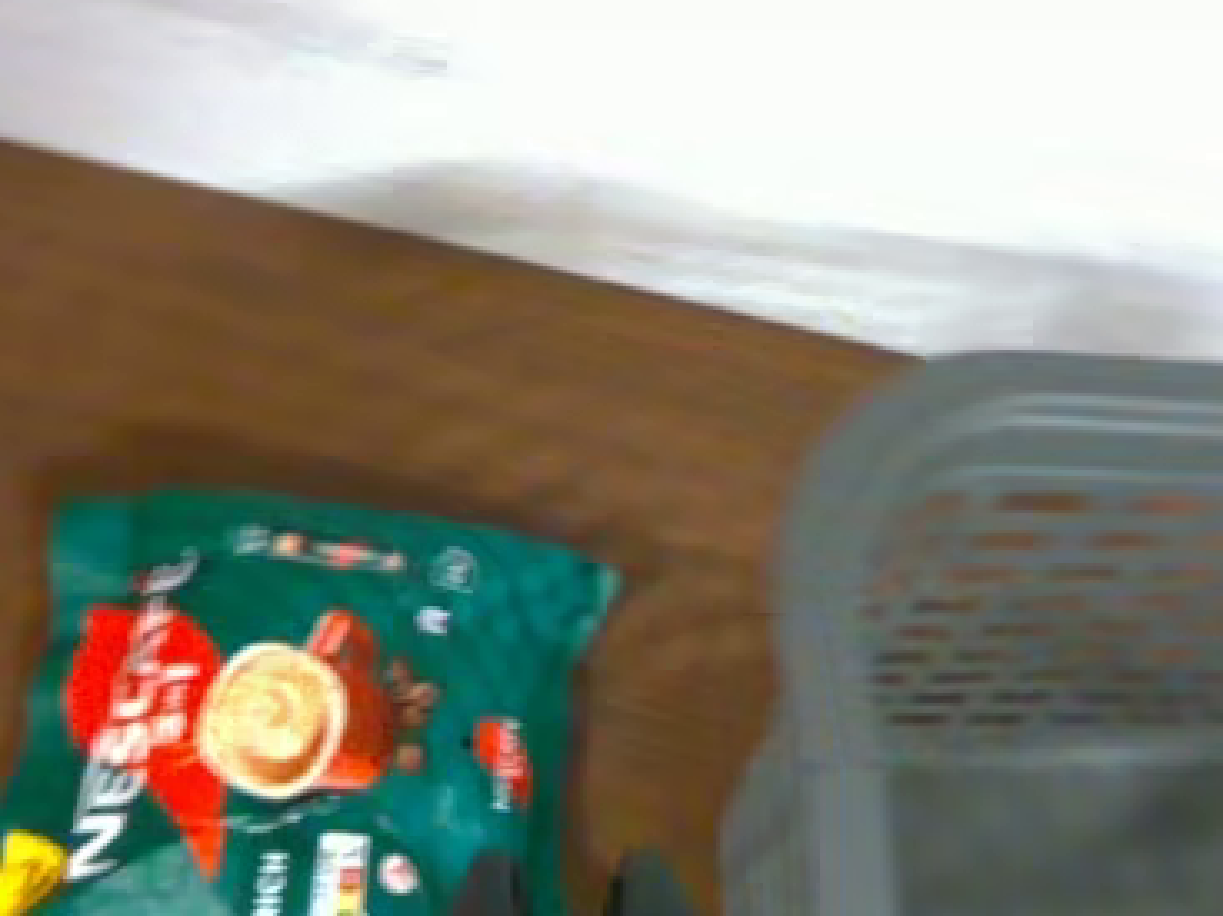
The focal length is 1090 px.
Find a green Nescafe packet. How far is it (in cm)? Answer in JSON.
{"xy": [274, 757], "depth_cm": 39.8}
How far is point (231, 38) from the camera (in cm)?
51.6
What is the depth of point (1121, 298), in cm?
54.8
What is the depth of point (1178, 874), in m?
0.476
